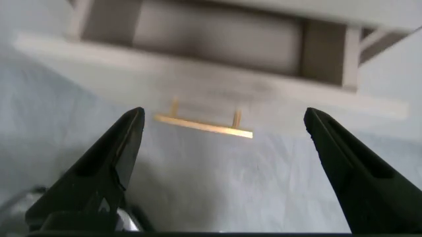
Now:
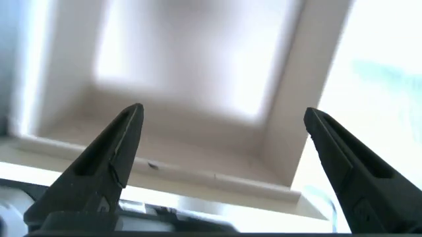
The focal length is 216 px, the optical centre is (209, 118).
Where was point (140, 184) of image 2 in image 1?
out of view
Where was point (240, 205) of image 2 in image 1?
out of view
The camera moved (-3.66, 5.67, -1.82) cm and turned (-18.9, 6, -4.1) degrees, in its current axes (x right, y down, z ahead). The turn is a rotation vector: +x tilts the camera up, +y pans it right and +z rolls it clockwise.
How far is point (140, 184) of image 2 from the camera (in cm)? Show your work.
In image 1: out of view, so can't triangulate
Depth ≈ 22.0 cm
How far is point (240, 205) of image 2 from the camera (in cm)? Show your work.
In image 1: out of view, so can't triangulate
Depth ≈ 23.6 cm
